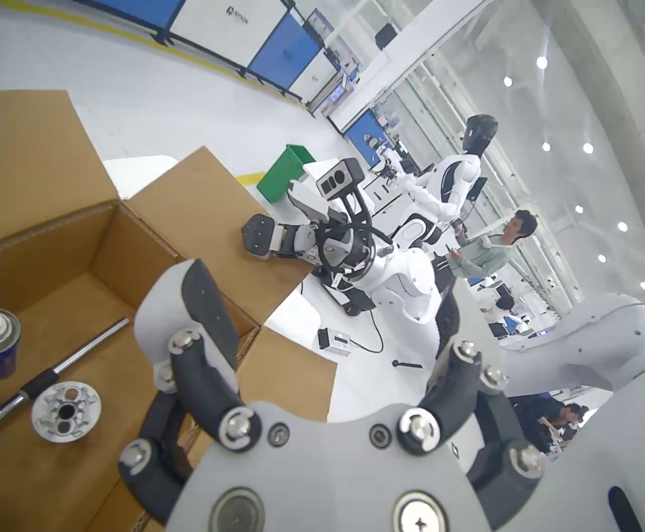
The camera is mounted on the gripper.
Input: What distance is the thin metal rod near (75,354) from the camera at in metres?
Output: Relative to the camera, the thin metal rod near (75,354) sits at a depth of 0.27 m.
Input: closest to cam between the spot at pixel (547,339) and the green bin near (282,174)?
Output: Depth-wise, of the spot at pixel (547,339) and the green bin near (282,174), the nearer is the spot at pixel (547,339).
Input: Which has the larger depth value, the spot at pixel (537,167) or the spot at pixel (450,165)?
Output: For the spot at pixel (537,167) versus the spot at pixel (450,165), the deeper object is the spot at pixel (537,167).
